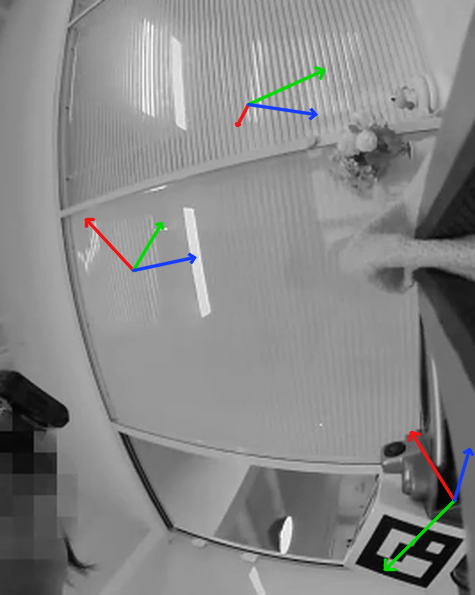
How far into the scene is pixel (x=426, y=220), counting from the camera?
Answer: Its depth is about 0.083 metres.
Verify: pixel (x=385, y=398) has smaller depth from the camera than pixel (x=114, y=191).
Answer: Yes
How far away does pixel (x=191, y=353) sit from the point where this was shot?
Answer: The camera is 1.034 metres from pixel (x=191, y=353).
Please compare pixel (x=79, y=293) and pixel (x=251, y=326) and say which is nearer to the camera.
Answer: Pretty sure it's pixel (x=251, y=326).
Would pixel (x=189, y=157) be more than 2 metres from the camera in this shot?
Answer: No
